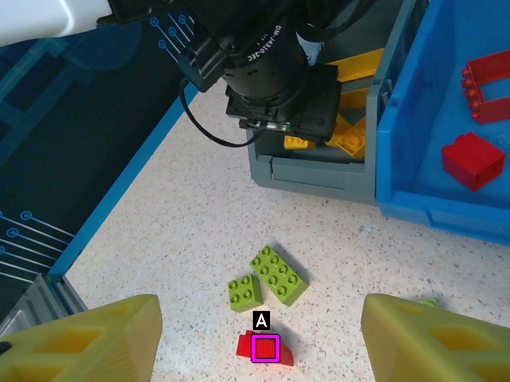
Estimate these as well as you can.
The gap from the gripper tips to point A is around 22.3 cm.
